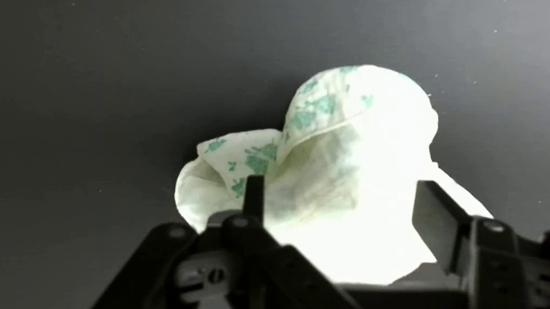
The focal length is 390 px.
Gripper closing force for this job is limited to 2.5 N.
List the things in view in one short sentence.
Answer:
A crumpled white cloth with a green pattern lies on a dark surface, with black gripper parts at the bottom edge.
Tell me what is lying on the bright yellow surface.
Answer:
The surface is dark grey, not yellow; a cloth lies on it.
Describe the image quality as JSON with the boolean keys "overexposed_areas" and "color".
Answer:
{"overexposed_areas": true, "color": true}
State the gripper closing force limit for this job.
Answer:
2.5 N
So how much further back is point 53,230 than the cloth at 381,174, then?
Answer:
Something like 130 mm.
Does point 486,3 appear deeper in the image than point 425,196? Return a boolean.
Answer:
True
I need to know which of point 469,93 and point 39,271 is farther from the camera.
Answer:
I think point 39,271.
